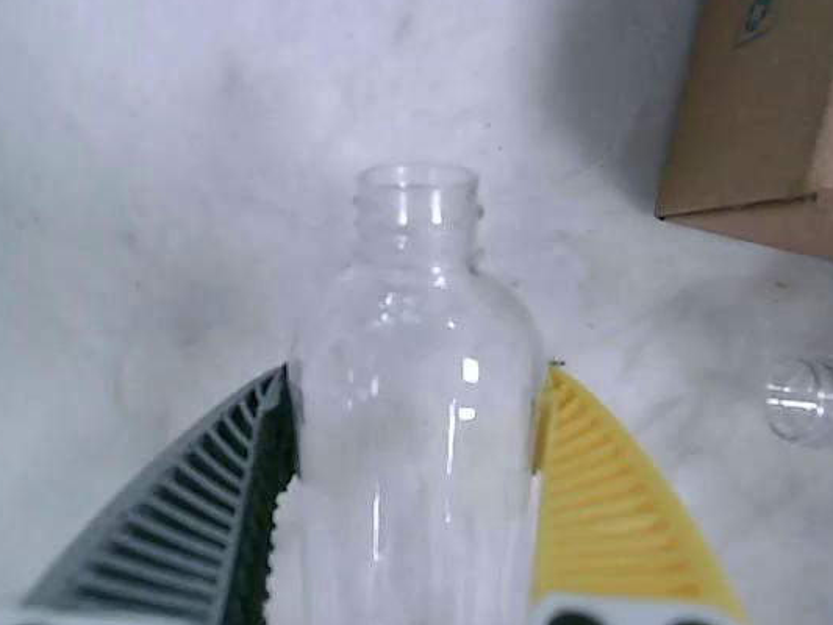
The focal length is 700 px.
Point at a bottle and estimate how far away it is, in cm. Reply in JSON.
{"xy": [418, 369], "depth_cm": 12.7}
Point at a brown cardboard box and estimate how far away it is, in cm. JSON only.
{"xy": [772, 163], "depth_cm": 11.6}
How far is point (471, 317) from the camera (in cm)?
12.9
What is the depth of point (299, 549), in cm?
14.8
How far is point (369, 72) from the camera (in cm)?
15.7
